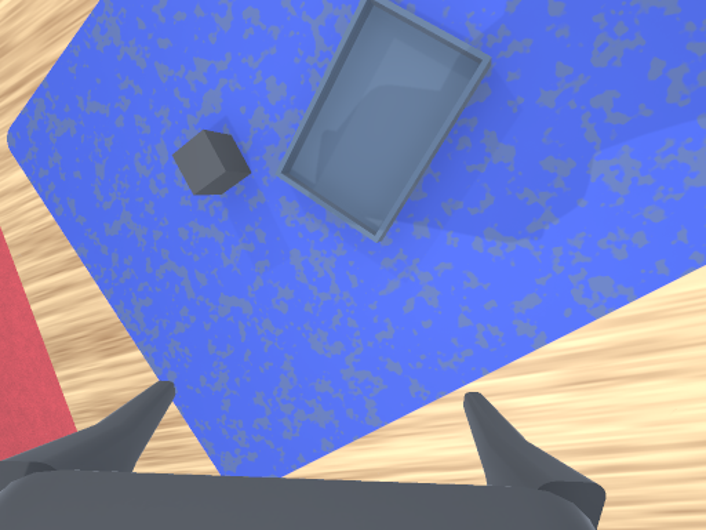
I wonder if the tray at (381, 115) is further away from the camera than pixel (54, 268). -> No
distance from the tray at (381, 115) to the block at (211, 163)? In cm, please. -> 11.4
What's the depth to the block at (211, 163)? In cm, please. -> 26.9
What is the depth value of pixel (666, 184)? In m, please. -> 0.219
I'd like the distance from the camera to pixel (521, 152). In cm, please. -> 23.8
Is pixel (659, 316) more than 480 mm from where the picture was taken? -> No
